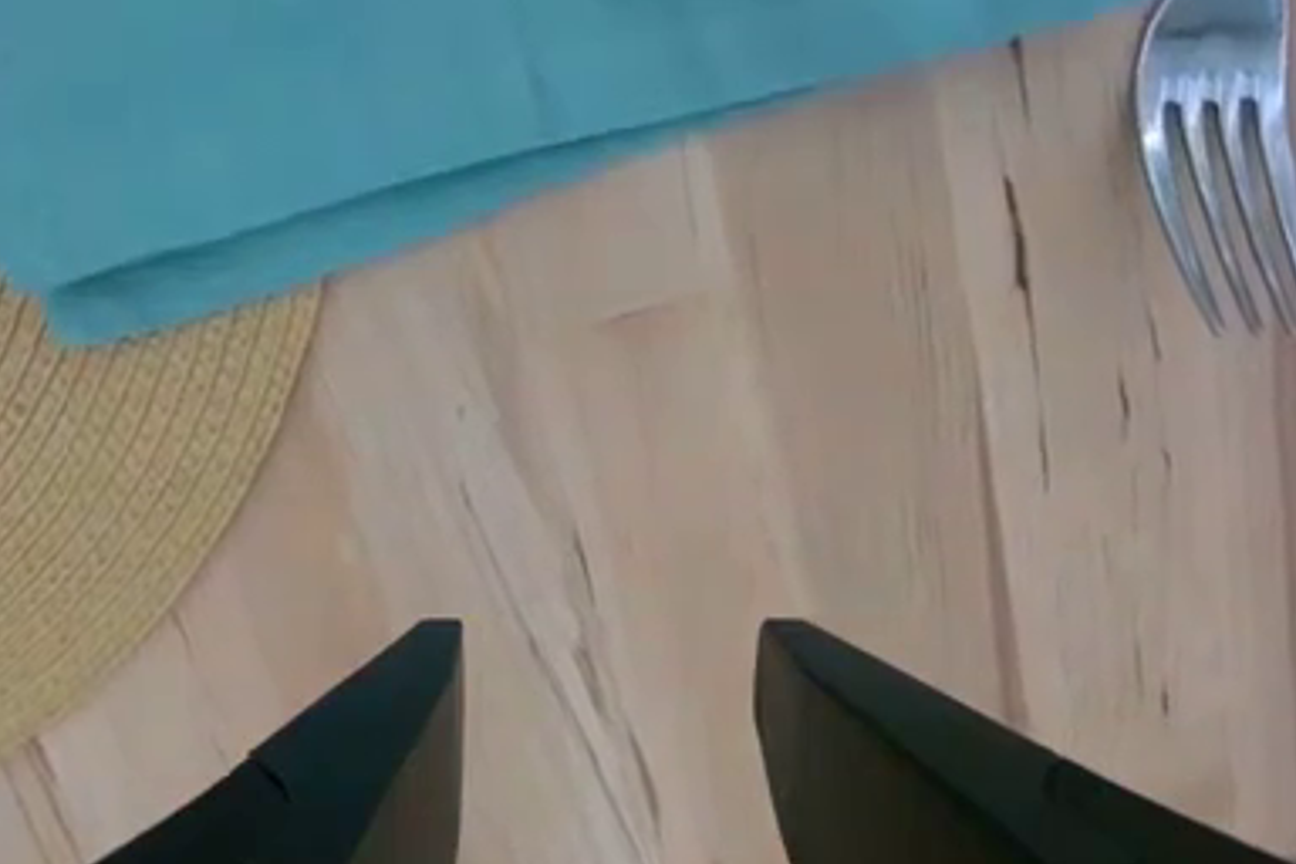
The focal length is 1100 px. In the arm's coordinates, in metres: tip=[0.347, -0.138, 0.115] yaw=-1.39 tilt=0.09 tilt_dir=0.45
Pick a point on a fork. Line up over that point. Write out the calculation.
Fork: at (1230, 163)
Going straight down, the gripper lands at: (572, 405)
Gap right in the picture ≈ 0.124 m
Gap up in the picture ≈ 0.049 m
Picture right, in the arm's axes = (cos(yaw), sin(yaw)) = (cos(-1.39), sin(-1.39)) = (0.180, -0.984)
Picture up, in the arm's axes = (-sin(yaw), cos(yaw)) = (0.984, 0.180)
Move = gap right × picture right + gap up × picture up = 0.124 × (0.180, -0.984) + 0.049 × (0.984, 0.180) = (0.071, -0.113) m
Goal = tip + move = (0.347, -0.138) + (0.071, -0.113) = (0.418, -0.251) m
Length of the move = √(0.071² + (-0.113)²) = 0.133 m
Lined up before the move (within 0.02 m)? 0.133 ≥ 0.02, so no
